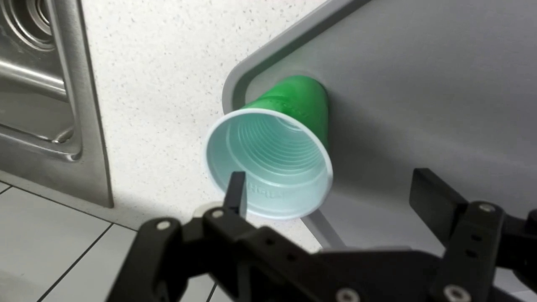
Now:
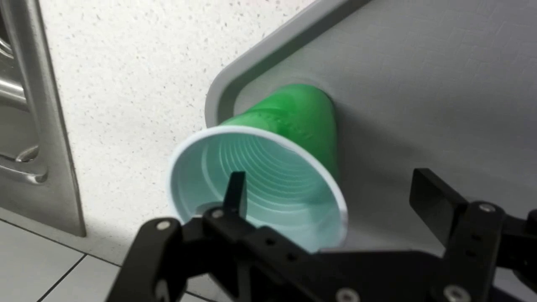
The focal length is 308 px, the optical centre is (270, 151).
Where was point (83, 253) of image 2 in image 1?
[110, 222]
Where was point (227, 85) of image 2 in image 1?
[240, 77]
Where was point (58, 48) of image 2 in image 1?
[97, 45]
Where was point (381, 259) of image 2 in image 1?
on the gripper
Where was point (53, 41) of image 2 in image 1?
[93, 39]
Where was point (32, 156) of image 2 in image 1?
[67, 137]
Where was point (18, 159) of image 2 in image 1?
[55, 140]
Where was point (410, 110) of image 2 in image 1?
[386, 96]
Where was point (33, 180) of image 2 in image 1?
[69, 158]
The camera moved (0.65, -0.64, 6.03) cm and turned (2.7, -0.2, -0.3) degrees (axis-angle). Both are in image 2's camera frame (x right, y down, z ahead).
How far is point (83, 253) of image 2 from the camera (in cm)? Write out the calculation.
Match in image 1: (110, 222)
Lens distortion: small
With the camera's turn undone = (110, 222) rotated by (-2.7, 0.2, 0.3) degrees = (109, 236)
Shift in x = 109 − 83 = 26 px
Pixels from centre = 109 − 270 = -161 px
Depth = (focal length × move right − pixels from centre × move ahead) ÷ shift = (308 × 0.65 − (-161) × 6.03) ÷ 26 = (200.2 − (-970.83)) ÷ 26 = 1171.03 ÷ 26 = 45.0 cm
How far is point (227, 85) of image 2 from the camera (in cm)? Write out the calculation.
Match in image 1: (240, 77)
Lens distortion: small
With the camera's turn undone = (240, 77) rotated by (-2.7, 0.2, 0.3) degrees = (242, 92)
Shift in x = 242 − 227 = 15 px
Pixels from centre = 242 − 270 = -28 px
Depth = (focal length × move right − pixels from centre × move ahead) ÷ shift = (308 × 0.65 − (-28) × 6.03) ÷ 15 = (200.2 − (-168.84)) ÷ 15 = 369.04 ÷ 15 = 24.6 cm
